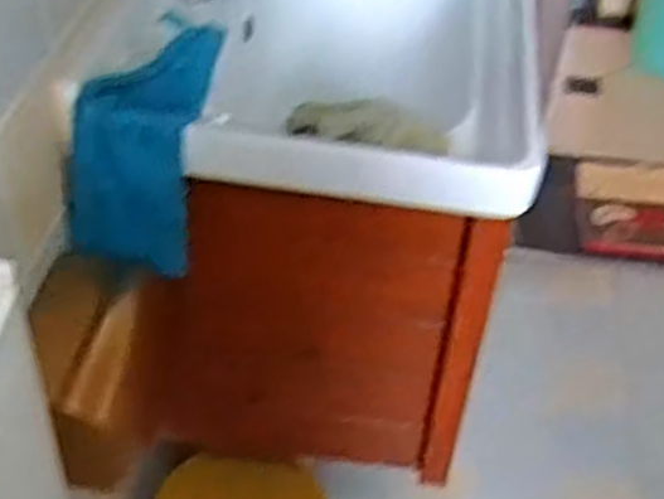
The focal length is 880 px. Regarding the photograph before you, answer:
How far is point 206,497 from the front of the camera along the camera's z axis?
120.7 centimetres

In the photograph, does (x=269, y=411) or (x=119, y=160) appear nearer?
(x=119, y=160)

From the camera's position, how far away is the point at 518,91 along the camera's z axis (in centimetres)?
98.4

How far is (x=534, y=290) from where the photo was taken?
1.783m

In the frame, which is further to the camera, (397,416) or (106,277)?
(397,416)

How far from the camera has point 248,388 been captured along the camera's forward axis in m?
1.119

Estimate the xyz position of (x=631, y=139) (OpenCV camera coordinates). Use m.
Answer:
(0.816, -0.293, 2.495)

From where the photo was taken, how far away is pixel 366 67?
1181 mm

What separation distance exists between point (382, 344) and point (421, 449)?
175 millimetres

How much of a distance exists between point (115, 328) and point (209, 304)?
18.0 cm

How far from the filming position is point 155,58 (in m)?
0.990

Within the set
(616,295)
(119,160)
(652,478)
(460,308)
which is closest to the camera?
(119,160)

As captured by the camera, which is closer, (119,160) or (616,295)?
(119,160)

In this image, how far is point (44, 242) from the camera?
2.864 feet

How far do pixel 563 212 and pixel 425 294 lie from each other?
45.77 inches

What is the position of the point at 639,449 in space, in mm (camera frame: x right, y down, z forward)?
(578, 377, 1649)

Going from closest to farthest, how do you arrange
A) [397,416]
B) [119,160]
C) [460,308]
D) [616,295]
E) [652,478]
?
[119,160]
[460,308]
[397,416]
[652,478]
[616,295]

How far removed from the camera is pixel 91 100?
856 millimetres

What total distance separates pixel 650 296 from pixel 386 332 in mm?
958

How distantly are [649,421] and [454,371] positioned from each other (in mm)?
790

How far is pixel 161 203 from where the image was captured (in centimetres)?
90.3

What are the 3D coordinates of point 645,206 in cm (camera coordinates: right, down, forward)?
(71.8, -9.4, 207.9)

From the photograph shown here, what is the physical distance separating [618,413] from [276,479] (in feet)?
2.536
